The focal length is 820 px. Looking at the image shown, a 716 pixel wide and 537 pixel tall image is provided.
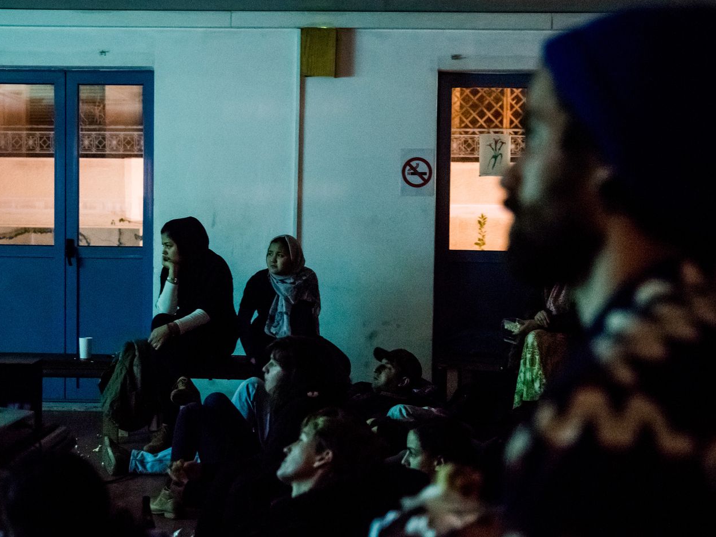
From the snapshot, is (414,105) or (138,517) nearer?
(138,517)

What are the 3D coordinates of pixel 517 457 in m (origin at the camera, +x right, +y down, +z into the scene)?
(0.15, 0.18, 0.76)

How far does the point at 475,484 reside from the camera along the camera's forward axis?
962 millimetres

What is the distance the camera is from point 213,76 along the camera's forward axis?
6173mm

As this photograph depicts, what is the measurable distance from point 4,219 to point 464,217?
11.8ft

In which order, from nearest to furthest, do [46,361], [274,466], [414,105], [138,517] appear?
[274,466] → [138,517] → [46,361] → [414,105]

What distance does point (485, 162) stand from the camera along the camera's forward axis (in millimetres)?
6249

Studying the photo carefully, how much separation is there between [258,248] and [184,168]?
0.82m

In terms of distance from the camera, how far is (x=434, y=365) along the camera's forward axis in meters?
6.27

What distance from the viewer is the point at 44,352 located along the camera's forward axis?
637 centimetres

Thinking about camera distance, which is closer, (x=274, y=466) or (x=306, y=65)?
(x=274, y=466)

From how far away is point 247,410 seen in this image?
415 centimetres

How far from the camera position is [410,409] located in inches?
154

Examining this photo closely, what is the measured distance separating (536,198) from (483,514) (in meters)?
0.34

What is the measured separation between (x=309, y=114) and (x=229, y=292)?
162 centimetres

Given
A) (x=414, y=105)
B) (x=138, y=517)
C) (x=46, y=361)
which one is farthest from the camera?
(x=414, y=105)

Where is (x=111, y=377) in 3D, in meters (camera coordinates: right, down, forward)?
(-1.46, 0.64, 4.83)

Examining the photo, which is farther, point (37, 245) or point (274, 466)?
point (37, 245)

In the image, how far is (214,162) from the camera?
6.19 meters

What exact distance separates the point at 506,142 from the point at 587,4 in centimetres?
112

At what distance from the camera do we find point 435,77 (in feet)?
20.0

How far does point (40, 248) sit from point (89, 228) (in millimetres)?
419

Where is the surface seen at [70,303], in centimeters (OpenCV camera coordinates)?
(-224, 27, 634)
